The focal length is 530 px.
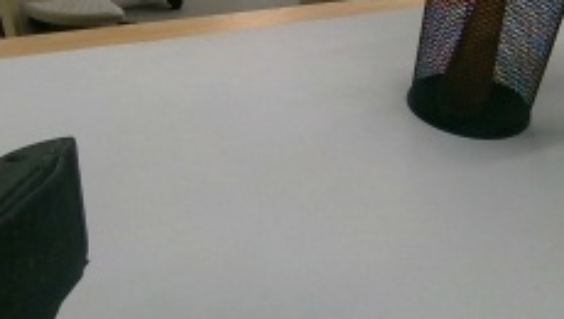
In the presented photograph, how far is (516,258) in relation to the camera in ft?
0.837

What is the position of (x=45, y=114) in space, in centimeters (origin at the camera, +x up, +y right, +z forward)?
(3.0, -15.3, 34.0)

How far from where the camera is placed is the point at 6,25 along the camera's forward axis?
1.321 metres

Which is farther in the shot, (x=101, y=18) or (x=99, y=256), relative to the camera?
(x=101, y=18)

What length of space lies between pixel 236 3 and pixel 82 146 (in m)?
1.752

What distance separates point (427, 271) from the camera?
0.246 meters

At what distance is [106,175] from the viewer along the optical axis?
0.292m

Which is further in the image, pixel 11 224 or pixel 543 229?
pixel 543 229

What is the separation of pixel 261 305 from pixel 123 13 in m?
1.841

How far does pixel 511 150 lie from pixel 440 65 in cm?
6.9

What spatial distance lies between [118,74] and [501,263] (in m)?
0.285

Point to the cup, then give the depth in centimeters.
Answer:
(486, 40), 30.7 centimeters

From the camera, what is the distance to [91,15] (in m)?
1.812

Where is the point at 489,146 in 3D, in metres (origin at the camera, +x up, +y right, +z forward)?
(0.009, 0.130, 0.336)

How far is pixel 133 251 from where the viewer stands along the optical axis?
247 millimetres

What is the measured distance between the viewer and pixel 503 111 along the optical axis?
0.332m

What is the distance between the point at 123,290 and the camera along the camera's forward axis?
0.228m

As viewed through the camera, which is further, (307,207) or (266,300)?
(307,207)
